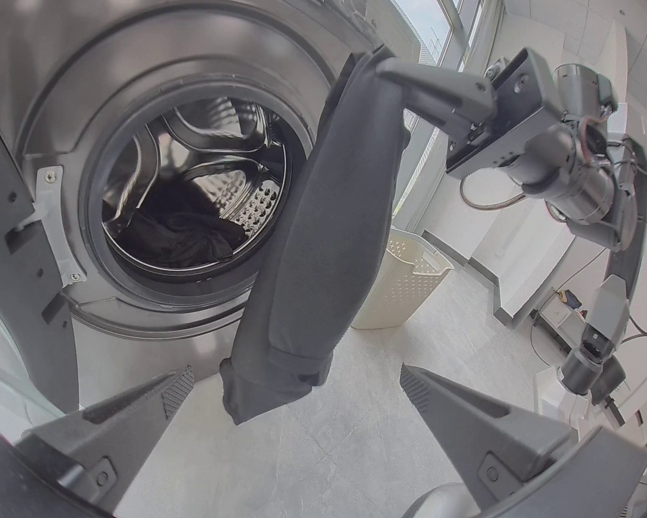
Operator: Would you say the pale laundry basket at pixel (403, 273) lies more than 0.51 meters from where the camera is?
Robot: Yes
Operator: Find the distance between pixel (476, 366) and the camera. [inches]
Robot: It's roughly 37.6 inches from the lens.
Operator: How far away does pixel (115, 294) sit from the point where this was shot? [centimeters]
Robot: Pixel (115, 294) sits about 19.3 centimeters away.
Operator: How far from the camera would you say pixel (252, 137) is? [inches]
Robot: 20.1 inches, roughly.
